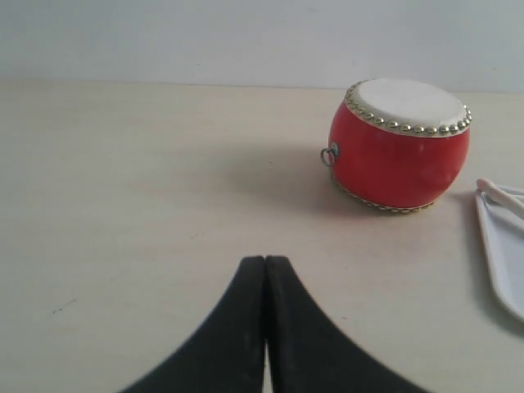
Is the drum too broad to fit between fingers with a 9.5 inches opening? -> No.
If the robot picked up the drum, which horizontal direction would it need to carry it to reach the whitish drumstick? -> Right.
